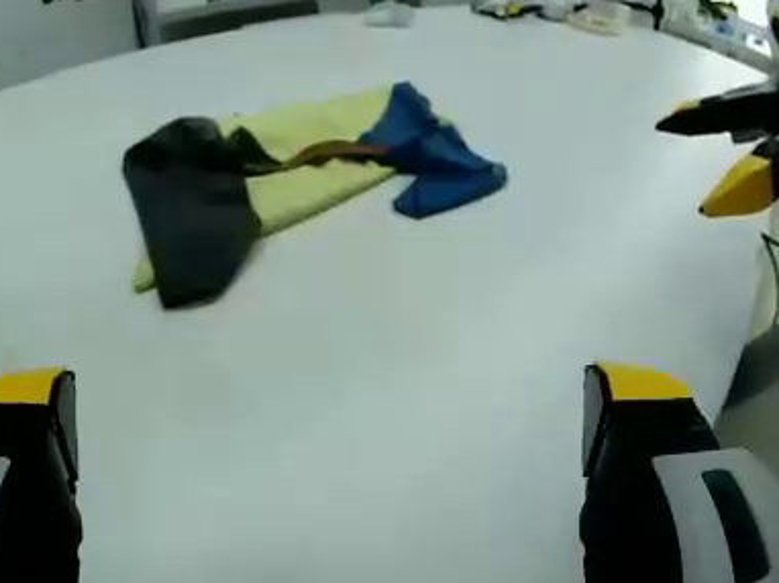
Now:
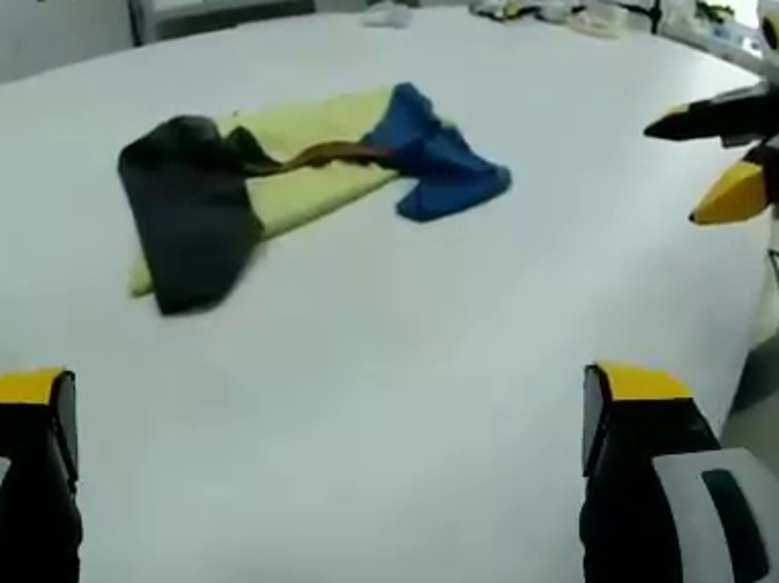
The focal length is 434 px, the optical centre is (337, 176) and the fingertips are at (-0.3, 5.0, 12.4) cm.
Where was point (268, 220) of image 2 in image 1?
[267, 217]
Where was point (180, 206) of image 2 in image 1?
[182, 205]
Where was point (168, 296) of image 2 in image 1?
[170, 291]
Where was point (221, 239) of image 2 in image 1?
[222, 236]
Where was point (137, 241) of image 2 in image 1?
[141, 239]
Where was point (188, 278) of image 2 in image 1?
[190, 273]
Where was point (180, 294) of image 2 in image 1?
[182, 288]
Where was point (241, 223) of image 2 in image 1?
[241, 220]
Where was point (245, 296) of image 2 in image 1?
[245, 292]
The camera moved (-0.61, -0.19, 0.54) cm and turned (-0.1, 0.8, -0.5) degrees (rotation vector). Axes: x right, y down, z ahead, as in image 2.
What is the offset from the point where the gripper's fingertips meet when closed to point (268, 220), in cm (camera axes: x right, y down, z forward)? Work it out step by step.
Same point in image 1: (267, 217)
Lens distortion: small
With the camera's turn undone = (267, 217) rotated by (0.1, -0.8, 0.5) degrees = (260, 216)
Shift in x = 260 − 268 = -8 px, too small to triangulate
Estimated depth ≈ 33.8 cm
Right of the camera = (x − centre x) × depth ÷ focal length = (268 − 337) × 33.8 ÷ 434 = -5.4 cm
Down from the camera = (y − centre y) × depth ÷ focal length = (220 − 176) × 33.8 ÷ 434 = 3.4 cm
From the fingertips = (right, down, depth) − fingertips = (-5.4, 3.4, 33.8) − (-0.3, 5.0, 12.4) = (-5.1, -1.6, 21.4) cm
Between the fingers? no
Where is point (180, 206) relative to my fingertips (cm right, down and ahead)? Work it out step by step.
Same point in image 1: (182, 205)
Lens distortion: small
With the camera's turn undone = (182, 205) rotated by (0.1, -0.8, 0.5) degrees = (175, 203)
Shift in x = 175 − 180 = -5 px, too small to triangulate
Estimated depth ≈ 34.2 cm
Right of the camera ≈ -12.9 cm
Down from the camera ≈ 2.5 cm
From the fingertips = (right, down, depth) − fingertips = (-12.9, 2.5, 34.2) − (-0.3, 5.0, 12.4) = (-12.6, -2.5, 21.8) cm
Between the fingers? no
